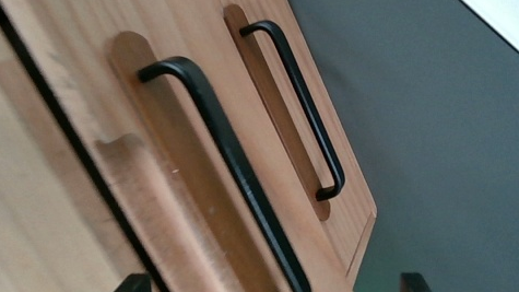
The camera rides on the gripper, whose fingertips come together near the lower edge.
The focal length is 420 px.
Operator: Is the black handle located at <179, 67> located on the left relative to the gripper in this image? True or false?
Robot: true
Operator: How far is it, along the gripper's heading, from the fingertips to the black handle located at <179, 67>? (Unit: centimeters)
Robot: The gripper's remaining advance to be level with the black handle located at <179, 67> is 6.4 centimeters.
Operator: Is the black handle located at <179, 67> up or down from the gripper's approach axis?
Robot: In the gripper's frame, the vertical direction toward the black handle located at <179, 67> is up.
